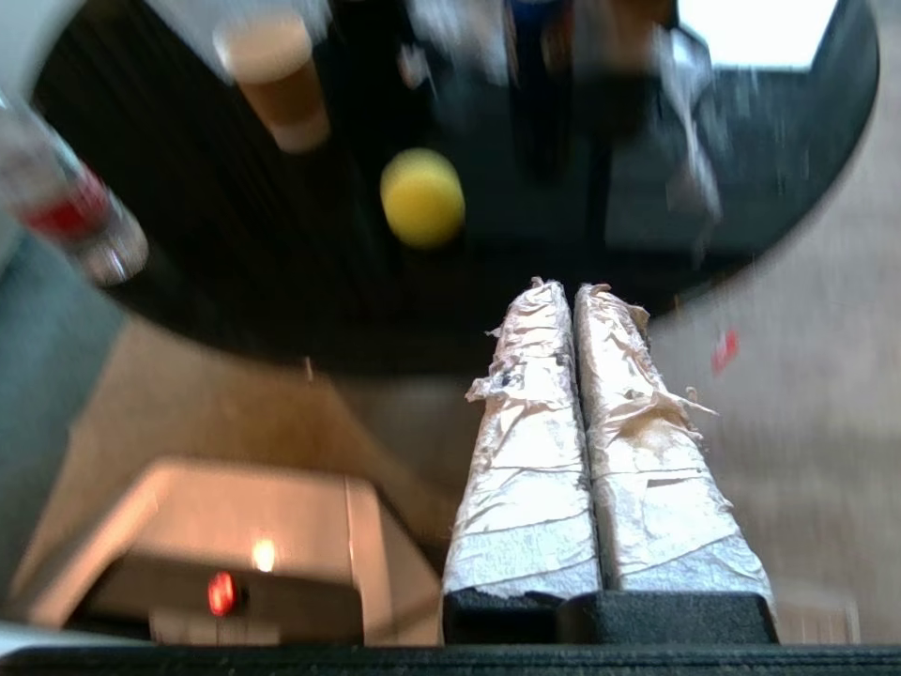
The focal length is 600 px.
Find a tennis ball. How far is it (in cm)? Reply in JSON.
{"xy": [421, 198], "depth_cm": 48.6}
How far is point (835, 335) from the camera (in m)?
0.942
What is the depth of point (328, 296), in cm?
51.0
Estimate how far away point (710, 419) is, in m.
0.892
